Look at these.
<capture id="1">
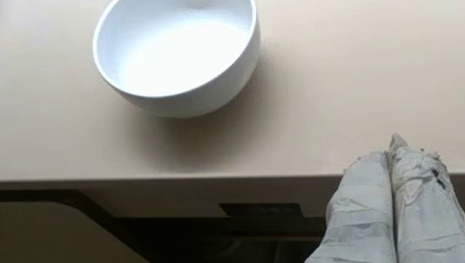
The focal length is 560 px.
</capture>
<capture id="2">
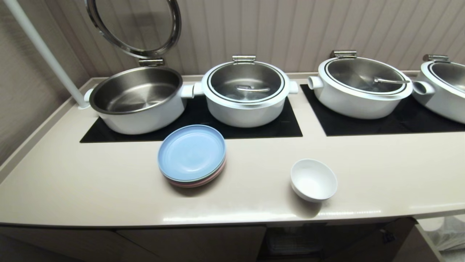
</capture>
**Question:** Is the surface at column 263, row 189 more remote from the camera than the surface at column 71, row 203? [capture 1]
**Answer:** no

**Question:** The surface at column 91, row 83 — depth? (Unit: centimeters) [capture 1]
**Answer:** 48.1

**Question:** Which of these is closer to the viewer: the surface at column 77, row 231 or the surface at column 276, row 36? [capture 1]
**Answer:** surface at column 276, row 36

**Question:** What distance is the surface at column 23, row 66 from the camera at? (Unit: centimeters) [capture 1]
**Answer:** 51.0

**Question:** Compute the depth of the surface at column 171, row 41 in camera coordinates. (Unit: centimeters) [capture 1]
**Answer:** 47.1

